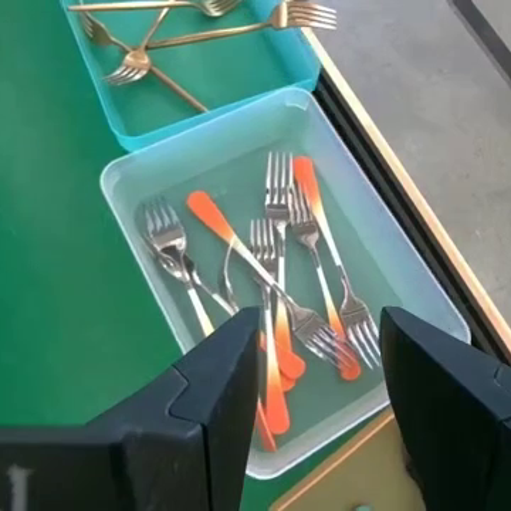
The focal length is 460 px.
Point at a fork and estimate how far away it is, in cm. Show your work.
Position in the image: (356, 320)
Edges: (294, 160), (373, 362)
Apparent span = √((373 - 294)² + (362 - 160)²) = 217 px
Actual span ≈ 19.6 cm
Distance = focal length × actual span / apparent span = 460 × 19.6 / 217 = 41.5 cm
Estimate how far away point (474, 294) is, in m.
0.392
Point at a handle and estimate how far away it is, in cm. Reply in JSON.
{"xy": [215, 34], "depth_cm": 47.3}
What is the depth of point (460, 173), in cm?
146.1
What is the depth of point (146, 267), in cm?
35.2
